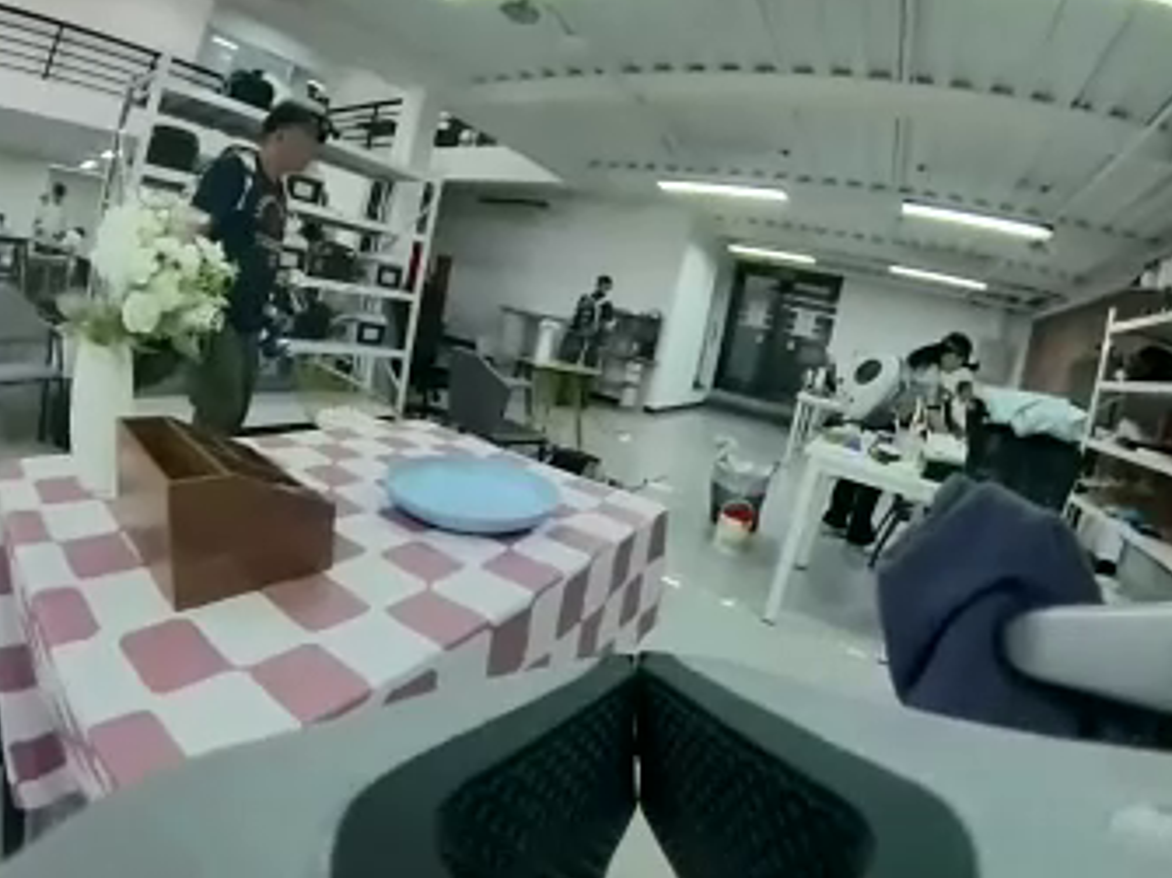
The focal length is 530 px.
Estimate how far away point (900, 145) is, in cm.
357.2
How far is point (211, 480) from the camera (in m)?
0.355
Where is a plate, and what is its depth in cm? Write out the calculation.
Position in the image: (488, 494)
Edges: (390, 494), (558, 494)
Span in pixels = 558 - 390 = 168 px
True span ~ 23.9 cm
Distance = focal length * true span / span in pixels = 530 * 23.9 / 168 = 75.4 cm
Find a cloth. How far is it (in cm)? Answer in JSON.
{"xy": [991, 557], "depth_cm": 16.3}
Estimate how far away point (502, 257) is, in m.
5.826
